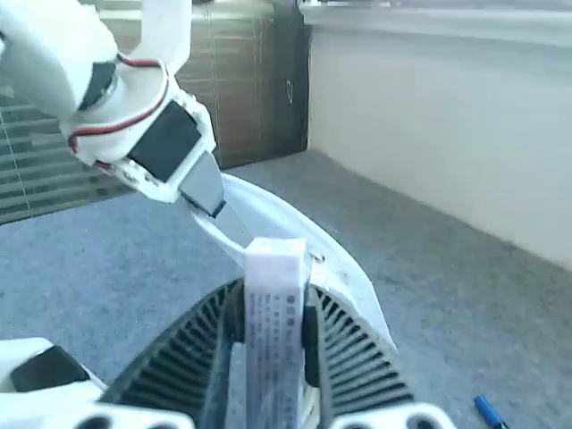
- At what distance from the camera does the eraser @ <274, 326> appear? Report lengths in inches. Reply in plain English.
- From the lens, the eraser @ <274, 326> is about 4.5 in away.
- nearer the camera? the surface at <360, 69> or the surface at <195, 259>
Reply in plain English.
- When the surface at <360, 69> and the surface at <195, 259> are compared by distance to the camera, the closer is the surface at <195, 259>.
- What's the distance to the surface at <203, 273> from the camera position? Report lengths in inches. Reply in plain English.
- In camera coordinates, the surface at <203, 273> has a depth of 18.3 in.
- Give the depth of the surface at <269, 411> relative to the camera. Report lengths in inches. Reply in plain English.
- The distance between the lens and the surface at <269, 411> is 4.6 in.
